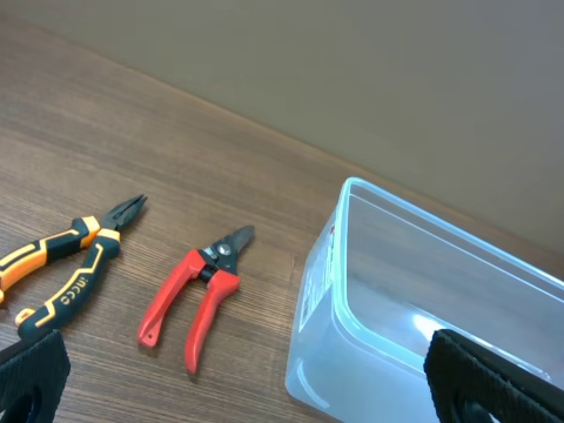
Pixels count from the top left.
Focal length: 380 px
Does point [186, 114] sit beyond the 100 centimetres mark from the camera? no
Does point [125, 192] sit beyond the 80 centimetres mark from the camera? no
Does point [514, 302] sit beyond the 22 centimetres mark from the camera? yes
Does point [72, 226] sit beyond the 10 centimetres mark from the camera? yes
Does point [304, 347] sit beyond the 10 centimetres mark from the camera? yes
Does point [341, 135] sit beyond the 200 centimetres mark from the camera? no
